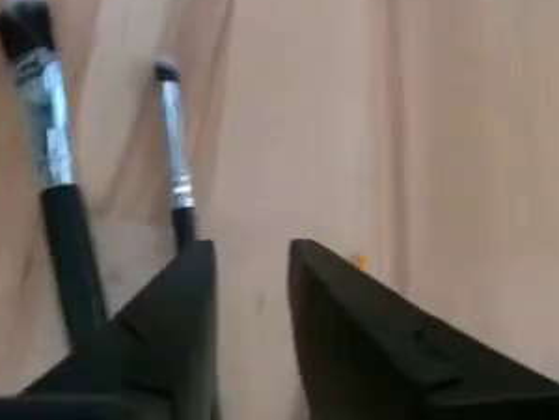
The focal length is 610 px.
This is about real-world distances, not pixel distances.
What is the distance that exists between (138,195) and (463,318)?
3.86 inches

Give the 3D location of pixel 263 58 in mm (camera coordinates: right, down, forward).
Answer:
(-5, -49, 194)

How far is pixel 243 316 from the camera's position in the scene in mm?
168

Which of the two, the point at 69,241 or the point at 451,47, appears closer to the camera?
the point at 69,241

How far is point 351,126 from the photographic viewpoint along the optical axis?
0.631 ft

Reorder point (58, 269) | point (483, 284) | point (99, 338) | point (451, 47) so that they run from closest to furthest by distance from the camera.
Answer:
point (99, 338), point (58, 269), point (483, 284), point (451, 47)

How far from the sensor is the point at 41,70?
0.172 m

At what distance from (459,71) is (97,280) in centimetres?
13.4

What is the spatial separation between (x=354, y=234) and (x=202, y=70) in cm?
6.9

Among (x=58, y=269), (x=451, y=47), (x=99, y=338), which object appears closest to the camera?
(x=99, y=338)

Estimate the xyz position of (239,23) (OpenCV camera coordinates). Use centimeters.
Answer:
(-1.3, -6.2, 19.7)

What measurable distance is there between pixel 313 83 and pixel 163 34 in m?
0.051

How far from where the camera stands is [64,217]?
15.9cm

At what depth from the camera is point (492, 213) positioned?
19.1cm

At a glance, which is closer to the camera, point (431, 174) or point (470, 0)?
point (431, 174)

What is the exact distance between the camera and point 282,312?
17.0 centimetres

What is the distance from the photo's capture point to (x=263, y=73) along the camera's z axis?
19.3 centimetres

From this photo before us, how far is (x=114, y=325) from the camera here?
0.073m

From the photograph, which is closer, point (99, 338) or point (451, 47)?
point (99, 338)

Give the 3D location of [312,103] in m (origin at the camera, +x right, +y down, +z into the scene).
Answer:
(0.010, -0.034, 0.192)

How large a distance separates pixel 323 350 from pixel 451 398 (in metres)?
0.038

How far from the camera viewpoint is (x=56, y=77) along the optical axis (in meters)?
0.173

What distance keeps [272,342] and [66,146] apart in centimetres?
7.9
